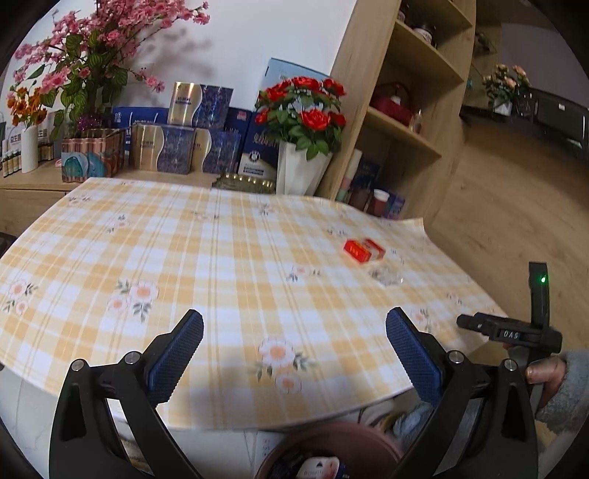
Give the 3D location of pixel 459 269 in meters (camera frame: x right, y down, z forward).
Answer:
(0.586, 0.085, 0.639)

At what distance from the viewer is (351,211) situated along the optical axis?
729 millimetres

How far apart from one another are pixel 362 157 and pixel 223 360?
1.051 meters

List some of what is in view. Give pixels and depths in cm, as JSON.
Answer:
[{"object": "tabletop", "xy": [206, 258], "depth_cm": 32.2}]

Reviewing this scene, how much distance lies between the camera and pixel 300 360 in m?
0.223

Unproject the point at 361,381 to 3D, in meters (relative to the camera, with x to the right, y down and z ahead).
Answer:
(0.077, 0.152, 0.213)

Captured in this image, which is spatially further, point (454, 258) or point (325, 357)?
point (454, 258)

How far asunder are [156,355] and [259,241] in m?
0.349

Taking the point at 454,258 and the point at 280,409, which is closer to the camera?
the point at 280,409

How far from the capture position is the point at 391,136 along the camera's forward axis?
89.3cm

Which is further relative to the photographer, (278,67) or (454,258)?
(454,258)

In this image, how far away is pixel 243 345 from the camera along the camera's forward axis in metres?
0.219

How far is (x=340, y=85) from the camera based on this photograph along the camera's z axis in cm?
54.5

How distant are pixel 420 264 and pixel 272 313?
46.8 cm

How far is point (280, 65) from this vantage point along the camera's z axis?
0.667 metres

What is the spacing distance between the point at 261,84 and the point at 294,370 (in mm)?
904

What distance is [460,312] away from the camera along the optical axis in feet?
1.307

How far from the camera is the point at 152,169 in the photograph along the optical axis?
66.1 cm
